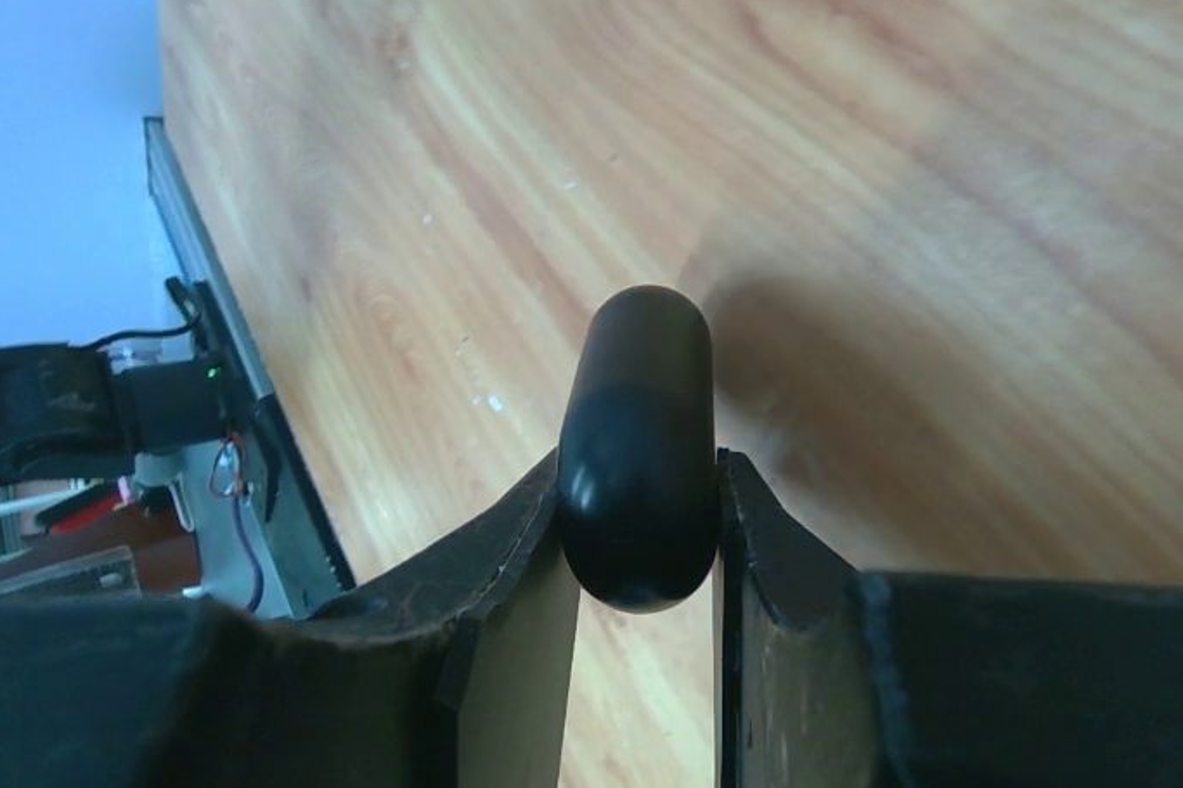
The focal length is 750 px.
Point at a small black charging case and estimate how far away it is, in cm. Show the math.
Location: (636, 388)
Edge pixels: (558, 449), (714, 449)
Span in pixels = 714 - 558 = 156 px
Physical span: about 2.3 cm
Distance = focal length * physical span / span in pixels = 750 * 2.3 / 156 = 11.1 cm
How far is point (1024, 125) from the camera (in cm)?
10.4
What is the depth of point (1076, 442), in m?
0.11
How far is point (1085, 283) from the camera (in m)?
0.10
